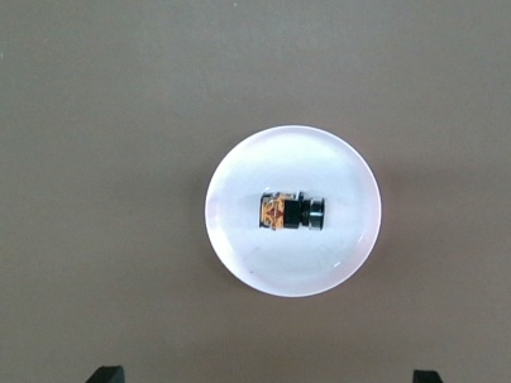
- Planning a pinch grasp on the plate at column 286, row 262: how wide is it? Tell me briefly.
- 18.6 cm
- Tell me the distance between the camera and the plate at column 286, row 262. Answer in a sentence.
- I'd estimate 54.3 cm.
